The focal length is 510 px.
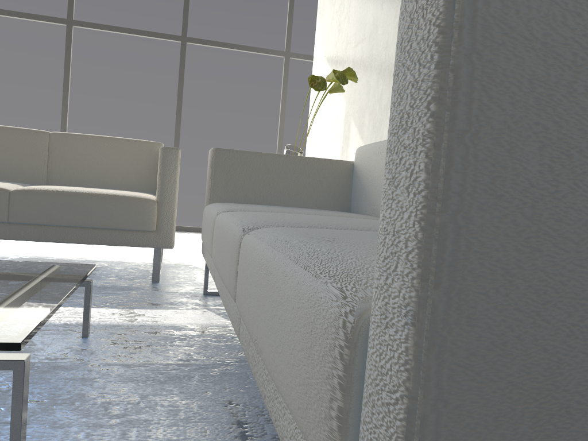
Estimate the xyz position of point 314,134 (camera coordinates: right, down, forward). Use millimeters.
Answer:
(147, -623, 3670)

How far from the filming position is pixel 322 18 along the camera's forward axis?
3654 mm

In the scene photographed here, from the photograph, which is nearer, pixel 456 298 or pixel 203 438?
pixel 456 298

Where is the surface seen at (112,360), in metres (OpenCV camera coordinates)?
(-0.43, 0.34, 1.22)

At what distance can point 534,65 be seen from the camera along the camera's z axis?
0.28m

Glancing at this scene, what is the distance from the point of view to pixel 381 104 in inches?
98.0

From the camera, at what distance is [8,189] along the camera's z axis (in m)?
2.05

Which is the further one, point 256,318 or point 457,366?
point 256,318

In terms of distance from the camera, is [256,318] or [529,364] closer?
[529,364]

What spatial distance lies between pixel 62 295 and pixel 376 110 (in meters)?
1.89

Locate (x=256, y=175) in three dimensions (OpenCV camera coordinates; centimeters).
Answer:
(-15, -18, 205)

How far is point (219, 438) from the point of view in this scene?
2.89 ft

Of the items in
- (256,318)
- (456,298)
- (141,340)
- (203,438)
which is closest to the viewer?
(456,298)

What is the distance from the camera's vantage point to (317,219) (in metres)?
1.13

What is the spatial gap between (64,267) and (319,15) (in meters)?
3.02

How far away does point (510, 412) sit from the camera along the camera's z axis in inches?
11.4

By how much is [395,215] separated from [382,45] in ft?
7.95

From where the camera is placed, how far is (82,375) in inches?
43.8

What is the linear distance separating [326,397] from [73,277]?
1013mm

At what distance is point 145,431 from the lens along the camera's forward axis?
2.90ft

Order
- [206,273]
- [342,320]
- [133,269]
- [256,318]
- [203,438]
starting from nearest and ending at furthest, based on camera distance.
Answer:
[342,320], [256,318], [203,438], [206,273], [133,269]

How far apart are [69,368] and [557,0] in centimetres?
118

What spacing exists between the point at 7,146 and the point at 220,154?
1285mm
